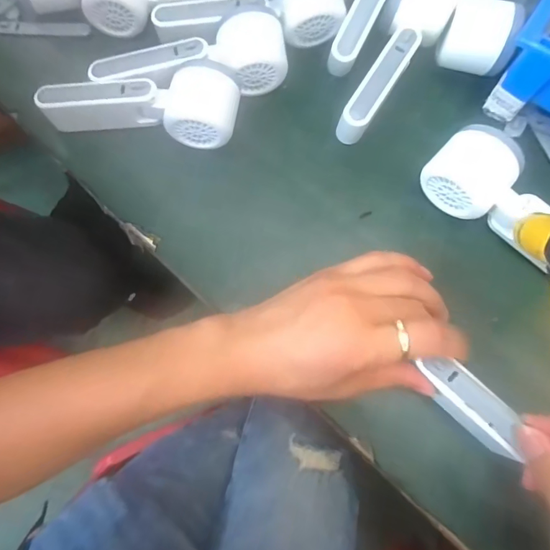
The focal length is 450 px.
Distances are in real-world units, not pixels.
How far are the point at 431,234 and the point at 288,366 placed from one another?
0.188 meters

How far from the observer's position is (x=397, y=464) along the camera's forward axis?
355 mm

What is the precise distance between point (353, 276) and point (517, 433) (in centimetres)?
14.4

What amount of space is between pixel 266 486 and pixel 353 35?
42.6 cm

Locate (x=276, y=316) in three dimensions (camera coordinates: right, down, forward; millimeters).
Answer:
(0, 27, 301)

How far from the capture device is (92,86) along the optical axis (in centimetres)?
35.9

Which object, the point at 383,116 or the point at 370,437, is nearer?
the point at 370,437

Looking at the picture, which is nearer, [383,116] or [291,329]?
[291,329]

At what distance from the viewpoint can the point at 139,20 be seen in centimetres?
38.9

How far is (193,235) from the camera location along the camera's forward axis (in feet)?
1.236

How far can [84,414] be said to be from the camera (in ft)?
0.973

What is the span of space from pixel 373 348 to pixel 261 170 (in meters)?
0.195

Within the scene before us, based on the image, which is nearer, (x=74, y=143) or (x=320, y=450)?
(x=74, y=143)

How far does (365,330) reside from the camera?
26.8 cm

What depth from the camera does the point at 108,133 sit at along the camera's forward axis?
1.254 ft

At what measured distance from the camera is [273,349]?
0.292 meters

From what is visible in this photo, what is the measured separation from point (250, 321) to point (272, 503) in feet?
0.770

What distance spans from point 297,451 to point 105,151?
13.26 inches

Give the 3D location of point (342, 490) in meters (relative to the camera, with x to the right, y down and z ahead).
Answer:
(0.063, 0.208, 0.458)

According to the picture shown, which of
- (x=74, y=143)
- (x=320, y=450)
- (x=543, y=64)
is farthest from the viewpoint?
(x=320, y=450)

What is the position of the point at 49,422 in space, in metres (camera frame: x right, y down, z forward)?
(-0.152, 0.098, 0.296)

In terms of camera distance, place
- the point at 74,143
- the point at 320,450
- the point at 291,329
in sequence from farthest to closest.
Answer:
the point at 320,450 > the point at 74,143 > the point at 291,329

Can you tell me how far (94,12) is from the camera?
376 mm
